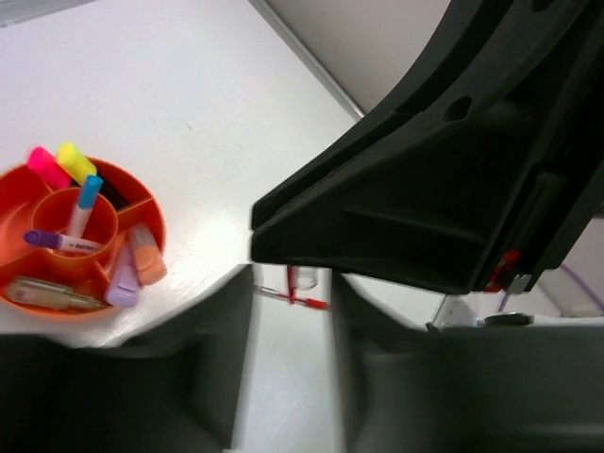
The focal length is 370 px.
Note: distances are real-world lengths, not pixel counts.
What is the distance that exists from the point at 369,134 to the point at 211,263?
373 mm

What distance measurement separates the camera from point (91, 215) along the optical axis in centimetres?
33.1

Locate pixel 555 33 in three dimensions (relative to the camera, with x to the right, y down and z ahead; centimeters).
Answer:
(6.1, -4.7, 9.0)

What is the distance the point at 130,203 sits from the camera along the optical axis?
0.39 m

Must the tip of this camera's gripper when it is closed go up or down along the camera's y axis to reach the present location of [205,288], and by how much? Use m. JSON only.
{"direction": "down", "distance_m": 0.057}

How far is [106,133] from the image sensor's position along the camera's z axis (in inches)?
17.97

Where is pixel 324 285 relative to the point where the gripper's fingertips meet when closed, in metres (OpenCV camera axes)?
(0.034, 0.067, 0.388)

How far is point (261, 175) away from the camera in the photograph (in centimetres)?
54.8

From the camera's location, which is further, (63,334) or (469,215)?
(63,334)

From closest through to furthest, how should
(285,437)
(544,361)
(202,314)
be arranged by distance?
(544,361)
(202,314)
(285,437)

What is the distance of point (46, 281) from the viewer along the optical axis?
0.34 meters

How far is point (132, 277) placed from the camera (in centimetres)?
31.3

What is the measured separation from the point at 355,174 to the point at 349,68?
69.6cm

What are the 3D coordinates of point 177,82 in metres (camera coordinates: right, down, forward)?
(-0.184, -0.208, 0.530)

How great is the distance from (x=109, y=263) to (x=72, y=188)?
90 millimetres

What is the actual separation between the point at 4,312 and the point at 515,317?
0.59 metres

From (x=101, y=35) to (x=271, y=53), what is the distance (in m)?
0.26

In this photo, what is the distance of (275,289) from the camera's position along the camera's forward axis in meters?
0.50

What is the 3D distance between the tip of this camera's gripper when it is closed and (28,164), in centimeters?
28.5

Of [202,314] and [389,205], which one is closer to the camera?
[202,314]

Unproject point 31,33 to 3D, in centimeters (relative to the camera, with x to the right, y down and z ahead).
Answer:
(-33.8, -23.9, 45.3)

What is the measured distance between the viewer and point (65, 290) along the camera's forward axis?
1.123ft

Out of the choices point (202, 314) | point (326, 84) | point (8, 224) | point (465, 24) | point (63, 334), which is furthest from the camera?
point (326, 84)

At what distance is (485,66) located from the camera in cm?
10.4

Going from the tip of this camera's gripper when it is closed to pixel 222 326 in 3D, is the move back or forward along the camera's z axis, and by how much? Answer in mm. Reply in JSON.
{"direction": "back", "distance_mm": 56}

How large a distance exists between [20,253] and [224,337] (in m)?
0.36

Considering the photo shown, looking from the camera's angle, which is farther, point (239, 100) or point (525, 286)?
point (239, 100)
